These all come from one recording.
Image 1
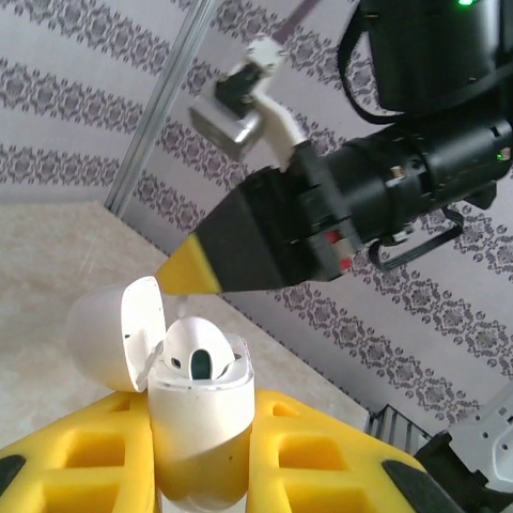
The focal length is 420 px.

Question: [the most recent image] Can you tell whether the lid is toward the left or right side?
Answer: left

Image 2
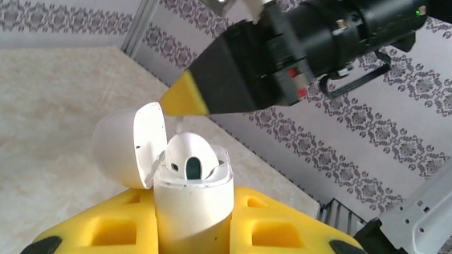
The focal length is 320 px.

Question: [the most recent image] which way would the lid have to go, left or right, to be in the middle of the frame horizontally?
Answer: right

